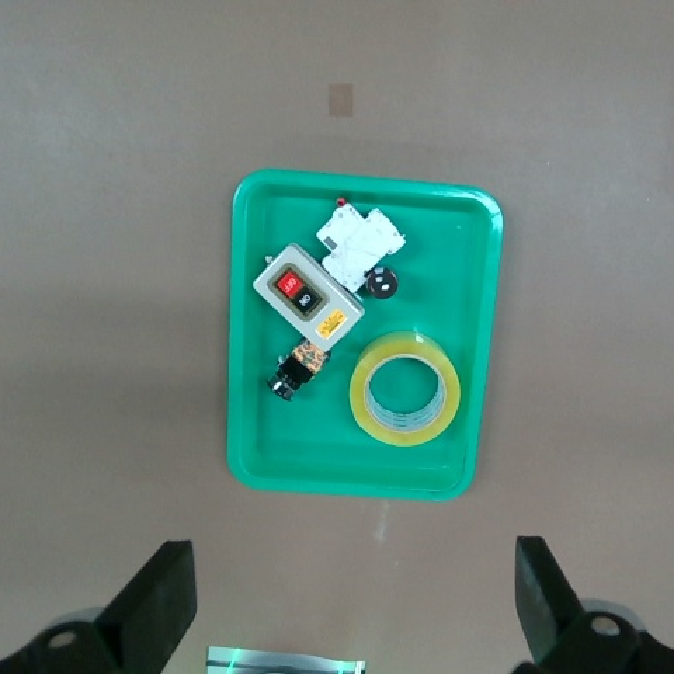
To aim the arm at the green tray seen at <240, 353>, jog it one hundred forty-three millimetres to the left and eighteen millimetres up.
With respect to the fingers, the tape seen at <405, 389> is located on the right.
Projected onto the approach axis, the distance from the fingertips to the green tray seen at <240, 353> comes to three hundred eighty-nine millimetres.
